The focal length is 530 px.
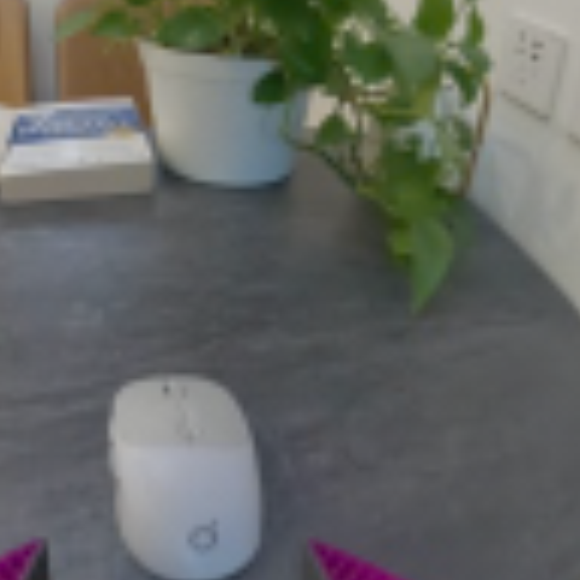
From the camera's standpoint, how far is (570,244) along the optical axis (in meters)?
0.440

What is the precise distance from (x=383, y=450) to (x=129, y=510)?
14.0 centimetres

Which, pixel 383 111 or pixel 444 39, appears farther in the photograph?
pixel 383 111

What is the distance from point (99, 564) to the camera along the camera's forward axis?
191mm

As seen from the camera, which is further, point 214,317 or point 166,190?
point 166,190

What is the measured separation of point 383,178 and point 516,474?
0.780ft

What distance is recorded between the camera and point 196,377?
11.43 inches

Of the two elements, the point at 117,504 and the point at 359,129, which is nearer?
the point at 117,504

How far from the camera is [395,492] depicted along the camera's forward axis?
0.251 metres

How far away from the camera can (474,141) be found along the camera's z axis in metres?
0.423

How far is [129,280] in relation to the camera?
1.155 feet

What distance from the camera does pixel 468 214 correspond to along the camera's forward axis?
21.38 inches

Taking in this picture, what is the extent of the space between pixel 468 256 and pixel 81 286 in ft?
1.077

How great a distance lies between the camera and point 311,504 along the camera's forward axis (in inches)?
9.34

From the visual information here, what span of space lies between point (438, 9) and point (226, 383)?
0.317 m

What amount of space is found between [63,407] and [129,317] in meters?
0.083

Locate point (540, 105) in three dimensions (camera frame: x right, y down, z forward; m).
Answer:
(0.254, -0.180, 0.449)

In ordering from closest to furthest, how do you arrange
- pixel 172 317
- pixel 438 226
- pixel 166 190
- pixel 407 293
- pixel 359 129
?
1. pixel 172 317
2. pixel 438 226
3. pixel 407 293
4. pixel 359 129
5. pixel 166 190

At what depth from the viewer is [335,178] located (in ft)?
1.790

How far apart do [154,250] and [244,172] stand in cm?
13.5

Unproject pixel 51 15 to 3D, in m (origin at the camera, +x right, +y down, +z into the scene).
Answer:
(-0.590, -0.767, 1.185)

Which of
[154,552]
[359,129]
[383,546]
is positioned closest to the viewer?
[154,552]

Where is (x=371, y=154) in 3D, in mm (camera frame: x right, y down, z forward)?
(76, -119, 455)
